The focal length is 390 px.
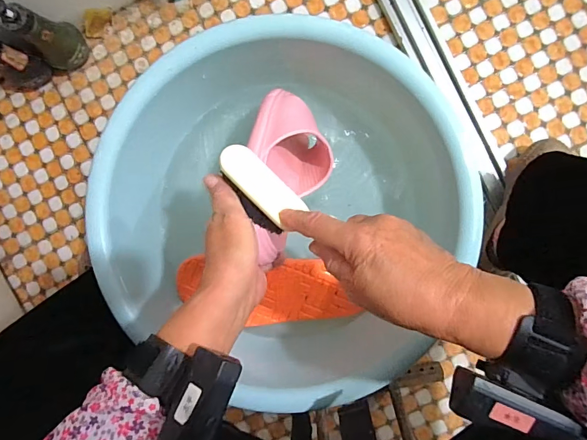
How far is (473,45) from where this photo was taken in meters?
0.688

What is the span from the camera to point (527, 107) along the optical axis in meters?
0.687

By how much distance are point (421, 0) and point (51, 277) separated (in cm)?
85.6

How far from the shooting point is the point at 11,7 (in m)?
0.550

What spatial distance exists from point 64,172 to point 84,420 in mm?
619

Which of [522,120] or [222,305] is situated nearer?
[222,305]

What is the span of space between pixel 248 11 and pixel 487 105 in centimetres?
45.7

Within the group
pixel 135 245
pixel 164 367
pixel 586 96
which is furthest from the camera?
pixel 586 96

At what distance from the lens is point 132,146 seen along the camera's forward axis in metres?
0.472

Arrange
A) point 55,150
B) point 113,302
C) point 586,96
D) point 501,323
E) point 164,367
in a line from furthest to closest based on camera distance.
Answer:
point 55,150 → point 586,96 → point 113,302 → point 164,367 → point 501,323

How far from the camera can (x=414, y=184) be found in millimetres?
531

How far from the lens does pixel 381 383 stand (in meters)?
0.441

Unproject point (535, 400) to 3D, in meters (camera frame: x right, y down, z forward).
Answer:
(0.149, 0.111, 0.244)

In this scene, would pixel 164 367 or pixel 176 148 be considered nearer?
pixel 164 367

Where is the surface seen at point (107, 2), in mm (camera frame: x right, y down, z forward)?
(-330, -385, 692)

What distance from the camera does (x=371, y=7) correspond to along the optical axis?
691 mm

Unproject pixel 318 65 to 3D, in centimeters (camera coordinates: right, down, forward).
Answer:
(3.2, -19.9, 50.3)

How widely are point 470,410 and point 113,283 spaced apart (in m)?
0.388

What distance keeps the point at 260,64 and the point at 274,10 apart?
272mm

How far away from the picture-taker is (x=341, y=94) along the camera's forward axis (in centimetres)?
52.5

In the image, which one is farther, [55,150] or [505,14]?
[55,150]

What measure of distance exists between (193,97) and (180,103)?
0.065 ft

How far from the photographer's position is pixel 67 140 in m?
0.745
